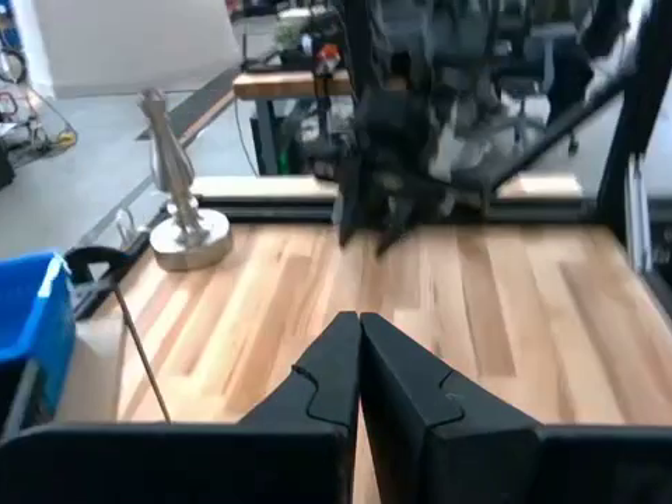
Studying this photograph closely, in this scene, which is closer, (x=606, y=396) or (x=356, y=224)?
(x=606, y=396)

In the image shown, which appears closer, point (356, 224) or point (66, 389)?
point (66, 389)

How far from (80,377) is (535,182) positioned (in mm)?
748

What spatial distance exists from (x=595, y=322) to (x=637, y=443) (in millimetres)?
592

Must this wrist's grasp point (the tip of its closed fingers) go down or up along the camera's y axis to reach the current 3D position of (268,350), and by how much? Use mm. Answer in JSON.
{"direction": "down", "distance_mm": 100}

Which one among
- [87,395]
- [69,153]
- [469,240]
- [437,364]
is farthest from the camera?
[69,153]

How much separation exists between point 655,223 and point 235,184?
744 millimetres

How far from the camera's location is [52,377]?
30.1 centimetres

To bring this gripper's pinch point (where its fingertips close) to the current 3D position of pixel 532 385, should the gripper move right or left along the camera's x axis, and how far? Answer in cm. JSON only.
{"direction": "right", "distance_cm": 20.1}

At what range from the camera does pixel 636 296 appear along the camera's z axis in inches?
22.91

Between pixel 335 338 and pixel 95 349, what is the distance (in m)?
0.342

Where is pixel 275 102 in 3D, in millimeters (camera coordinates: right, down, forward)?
(-257, -625, 1900)

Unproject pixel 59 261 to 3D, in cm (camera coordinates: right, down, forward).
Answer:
(-21.7, 0.7, 34.7)

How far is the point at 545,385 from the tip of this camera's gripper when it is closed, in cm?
44.3

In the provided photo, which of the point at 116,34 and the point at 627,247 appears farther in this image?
the point at 627,247

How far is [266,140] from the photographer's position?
2005 mm

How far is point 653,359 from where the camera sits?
1.631 feet

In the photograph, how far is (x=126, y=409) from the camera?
0.490 metres

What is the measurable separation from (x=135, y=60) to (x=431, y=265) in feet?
1.518

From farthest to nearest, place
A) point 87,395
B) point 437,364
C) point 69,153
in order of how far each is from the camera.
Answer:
point 69,153 → point 87,395 → point 437,364

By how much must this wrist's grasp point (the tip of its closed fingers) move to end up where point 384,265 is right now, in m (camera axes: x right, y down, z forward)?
(0.064, 0.000, 0.569)

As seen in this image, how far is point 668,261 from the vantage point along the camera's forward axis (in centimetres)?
71.1

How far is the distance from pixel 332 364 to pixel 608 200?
75.0 cm

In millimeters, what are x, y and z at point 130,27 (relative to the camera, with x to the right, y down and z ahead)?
(-220, -241, 479)

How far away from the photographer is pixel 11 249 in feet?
8.245

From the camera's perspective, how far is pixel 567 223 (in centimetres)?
73.4

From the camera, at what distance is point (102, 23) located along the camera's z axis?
467 millimetres
